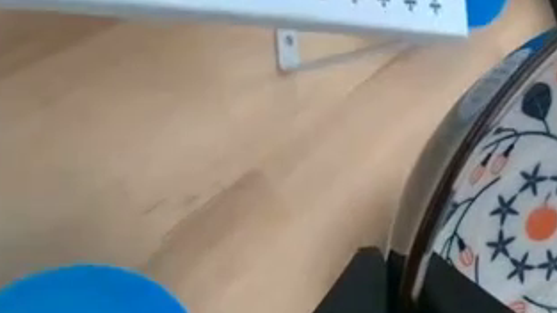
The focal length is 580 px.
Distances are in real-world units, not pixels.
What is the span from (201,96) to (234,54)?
3.4 cm

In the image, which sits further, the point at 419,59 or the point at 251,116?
the point at 419,59

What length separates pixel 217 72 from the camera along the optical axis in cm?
34.9

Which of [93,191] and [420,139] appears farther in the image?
[420,139]

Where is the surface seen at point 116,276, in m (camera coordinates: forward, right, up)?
(0.269, -0.072, -0.055)

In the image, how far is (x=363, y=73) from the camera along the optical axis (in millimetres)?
412

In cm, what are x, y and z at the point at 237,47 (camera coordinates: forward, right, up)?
(35.6, -2.3, 6.6)

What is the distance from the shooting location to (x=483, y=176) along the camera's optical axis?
0.402 feet

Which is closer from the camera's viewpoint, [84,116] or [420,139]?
[84,116]

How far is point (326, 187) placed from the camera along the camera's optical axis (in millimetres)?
389

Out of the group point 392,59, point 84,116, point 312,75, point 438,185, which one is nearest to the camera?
point 438,185

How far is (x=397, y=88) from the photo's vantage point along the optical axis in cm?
43.0

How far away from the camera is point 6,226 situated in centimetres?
28.4

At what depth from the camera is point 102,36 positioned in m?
0.31

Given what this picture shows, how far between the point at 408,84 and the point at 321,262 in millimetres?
154

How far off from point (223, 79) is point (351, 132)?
0.10 m

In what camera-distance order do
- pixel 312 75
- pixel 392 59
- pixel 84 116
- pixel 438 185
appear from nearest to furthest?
pixel 438 185, pixel 84 116, pixel 312 75, pixel 392 59

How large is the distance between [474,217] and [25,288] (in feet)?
0.64

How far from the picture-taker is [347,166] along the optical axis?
400mm

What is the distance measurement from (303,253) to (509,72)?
30.1 centimetres

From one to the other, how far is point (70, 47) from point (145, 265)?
0.390 feet

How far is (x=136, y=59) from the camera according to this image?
322mm

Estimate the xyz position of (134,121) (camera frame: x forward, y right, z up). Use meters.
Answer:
(0.320, -0.075, 0.018)
